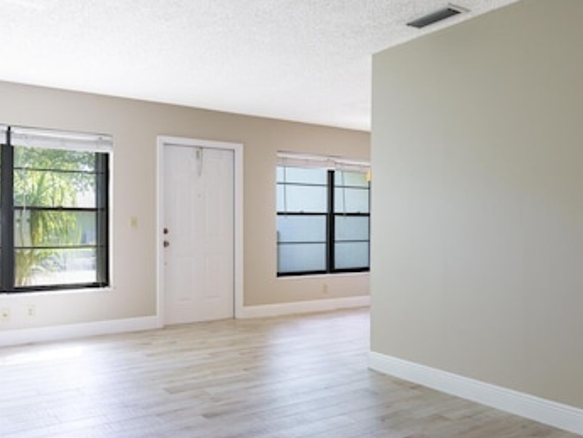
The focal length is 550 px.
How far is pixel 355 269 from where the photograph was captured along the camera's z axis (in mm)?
7938

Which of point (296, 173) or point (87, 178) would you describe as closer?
point (87, 178)

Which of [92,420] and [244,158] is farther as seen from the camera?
[244,158]

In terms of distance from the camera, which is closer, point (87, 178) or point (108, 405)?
point (108, 405)

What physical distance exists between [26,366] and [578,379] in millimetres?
4069

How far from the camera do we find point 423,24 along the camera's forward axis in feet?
12.3

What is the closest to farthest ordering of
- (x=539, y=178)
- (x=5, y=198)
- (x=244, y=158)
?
(x=539, y=178) < (x=5, y=198) < (x=244, y=158)

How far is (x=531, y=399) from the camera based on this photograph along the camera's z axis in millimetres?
3244

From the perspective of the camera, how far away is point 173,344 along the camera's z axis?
5.35 meters

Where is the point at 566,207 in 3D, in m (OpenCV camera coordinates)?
(1.57, -0.07, 3.09)

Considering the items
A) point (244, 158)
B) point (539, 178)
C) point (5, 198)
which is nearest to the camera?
point (539, 178)

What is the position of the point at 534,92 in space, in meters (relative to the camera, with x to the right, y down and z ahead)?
(1.46, -0.76, 3.28)

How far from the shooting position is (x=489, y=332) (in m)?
3.50

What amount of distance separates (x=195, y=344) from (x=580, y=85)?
156 inches

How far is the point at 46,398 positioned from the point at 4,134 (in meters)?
2.81

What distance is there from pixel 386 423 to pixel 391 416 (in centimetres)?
12

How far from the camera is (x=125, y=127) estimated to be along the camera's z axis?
19.7ft

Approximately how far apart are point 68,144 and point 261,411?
3630 millimetres

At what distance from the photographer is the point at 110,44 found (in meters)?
4.20

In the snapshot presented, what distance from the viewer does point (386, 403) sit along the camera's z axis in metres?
3.56

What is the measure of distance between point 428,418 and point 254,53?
2.95 metres

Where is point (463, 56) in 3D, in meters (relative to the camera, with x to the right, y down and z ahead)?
(1.17, -1.10, 3.72)

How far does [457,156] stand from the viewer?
3748 millimetres
